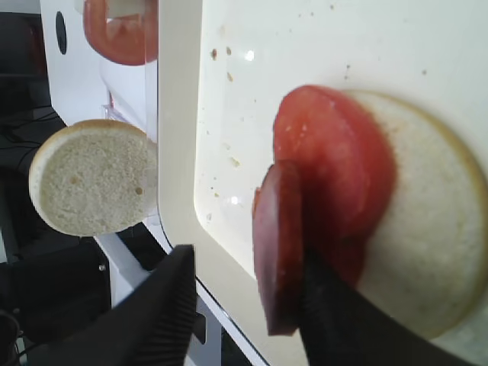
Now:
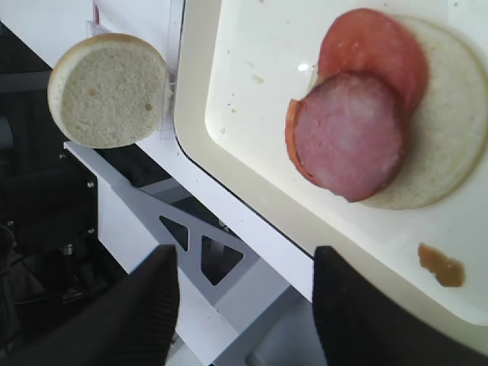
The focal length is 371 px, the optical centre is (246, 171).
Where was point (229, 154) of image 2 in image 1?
[216, 243]
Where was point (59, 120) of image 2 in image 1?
[40, 209]
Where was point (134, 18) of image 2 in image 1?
[136, 102]
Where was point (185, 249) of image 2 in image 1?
[202, 343]
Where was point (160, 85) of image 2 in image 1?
[150, 167]
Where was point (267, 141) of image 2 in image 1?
[248, 231]
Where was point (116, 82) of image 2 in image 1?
[100, 168]
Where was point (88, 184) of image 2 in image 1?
[100, 267]
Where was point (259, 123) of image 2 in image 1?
[240, 210]
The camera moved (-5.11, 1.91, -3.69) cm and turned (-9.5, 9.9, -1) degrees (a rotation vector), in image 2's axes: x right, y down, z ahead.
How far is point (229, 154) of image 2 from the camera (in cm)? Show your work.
Same point in image 1: (216, 243)
Lens distortion: small
With the camera's turn undone = (216, 243) rotated by (9.5, -9.9, 1) degrees = (150, 181)
Parallax in x = 150 - 229 = -79 px
Pixels from centre = 150 - 246 = -96 px
Depth = (focal length × move right - pixels from centre × move ahead) / parallax = (371 × (-5.11) - (-96) × (-3.69)) / (-79) = (-1895.81 - 354.24) / (-79) = -2250.05 / (-79) = 28.5 cm
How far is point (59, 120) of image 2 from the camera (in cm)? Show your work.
Same point in image 1: (40, 209)
Lens distortion: small
With the camera's turn undone = (40, 209) rotated by (9.5, -9.9, 1) degrees = (-53, 143)
Parallax in x = -53 - 59 = -112 px
Pixels from centre = -53 - 246 = -299 px
Depth = (focal length × move right - pixels from centre × move ahead) / parallax = (371 × (-5.11) - (-299) × (-3.69)) / (-112) = (-1895.81 - 1103.31) / (-112) = -2999.12 / (-112) = 26.8 cm
